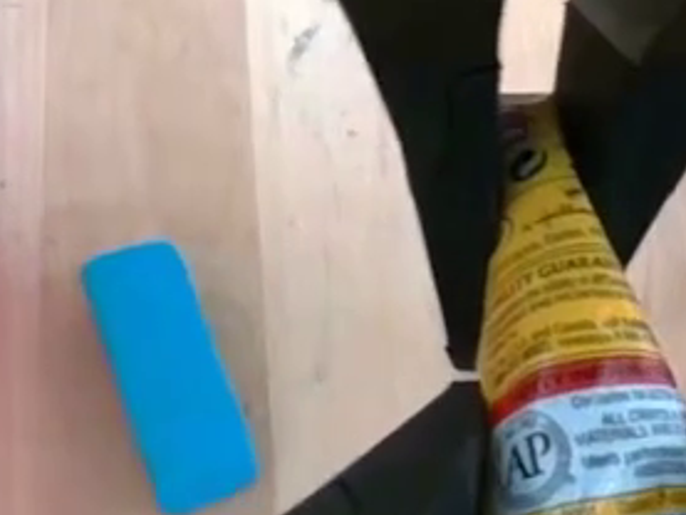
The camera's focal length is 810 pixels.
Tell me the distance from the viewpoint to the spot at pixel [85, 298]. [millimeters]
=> ~196 mm.
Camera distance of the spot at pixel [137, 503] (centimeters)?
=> ~18.2 cm.
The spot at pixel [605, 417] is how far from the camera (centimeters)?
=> ~8.4 cm.
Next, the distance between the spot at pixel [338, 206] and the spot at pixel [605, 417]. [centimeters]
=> ~13.8 cm.
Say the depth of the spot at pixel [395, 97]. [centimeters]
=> ~9.5 cm.
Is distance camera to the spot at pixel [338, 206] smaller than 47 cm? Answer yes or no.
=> Yes.
